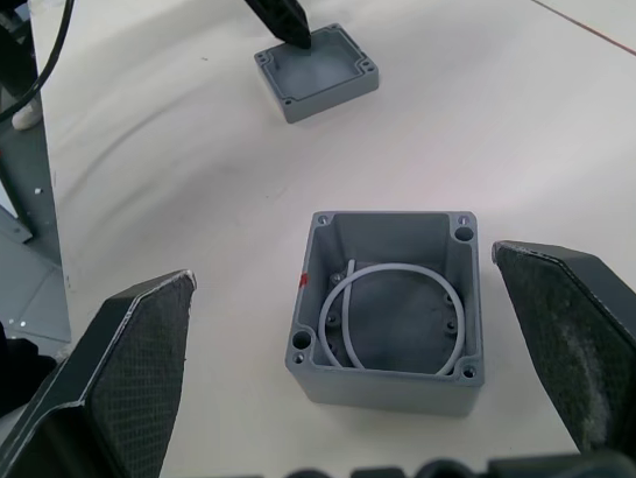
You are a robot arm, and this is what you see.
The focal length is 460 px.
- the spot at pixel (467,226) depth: 18 cm.
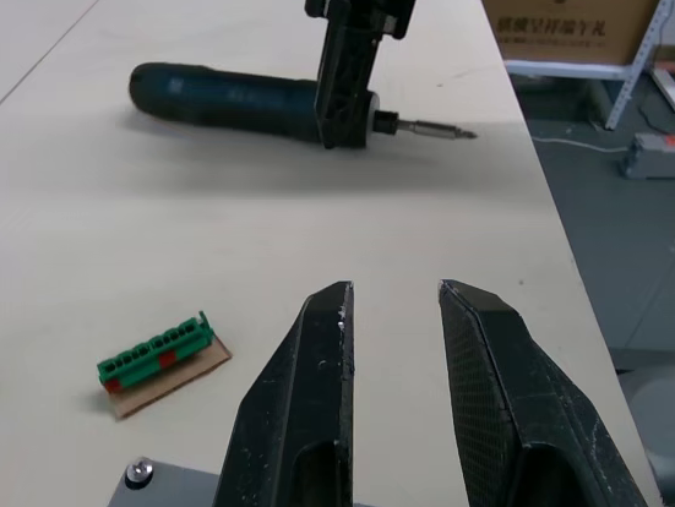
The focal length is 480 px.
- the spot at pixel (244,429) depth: 6 cm.
